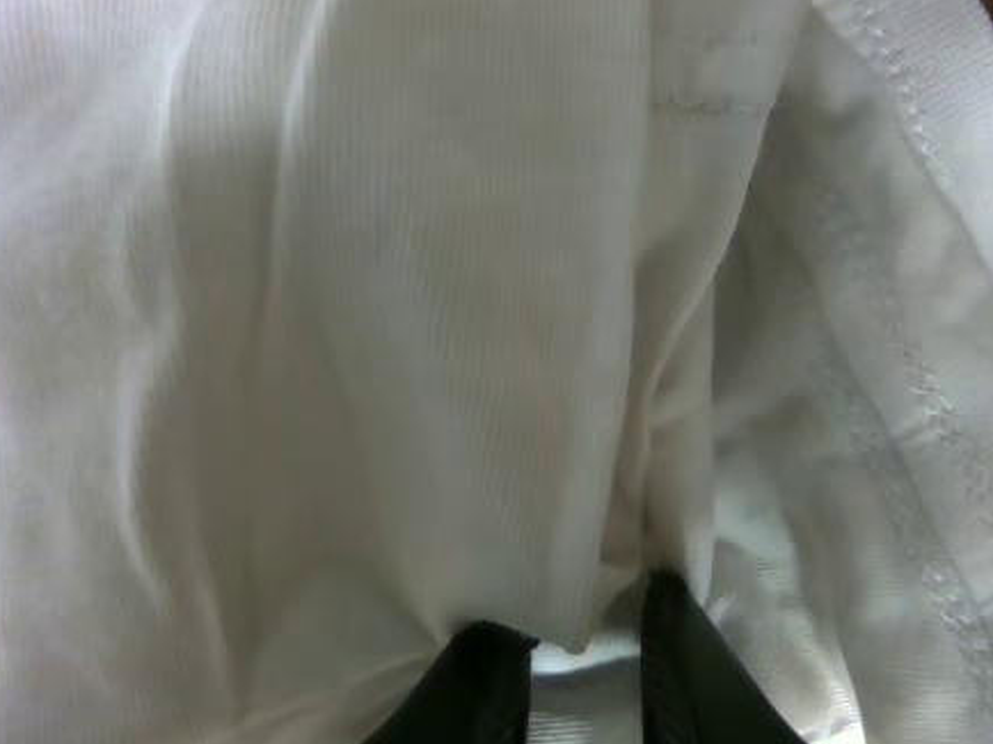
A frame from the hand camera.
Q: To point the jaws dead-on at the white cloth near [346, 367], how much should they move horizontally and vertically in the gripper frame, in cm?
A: 2.5 centimeters to the left, 3.8 centimeters up
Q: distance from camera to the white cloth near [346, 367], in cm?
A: Approximately 7.9 centimeters
